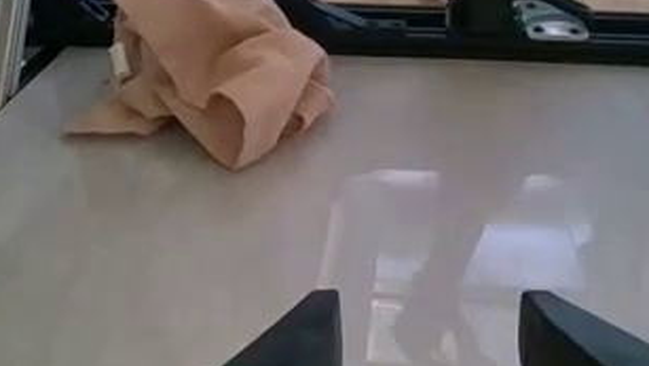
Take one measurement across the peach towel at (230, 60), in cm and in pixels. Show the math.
True span ≈ 15.3 cm
Edges: (114, 35), (327, 81)
Span in pixels = √((327 - 114)² + (81 - 35)²) = 218 px
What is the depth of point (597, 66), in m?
0.55
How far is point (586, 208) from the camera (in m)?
0.40
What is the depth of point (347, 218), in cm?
38.7
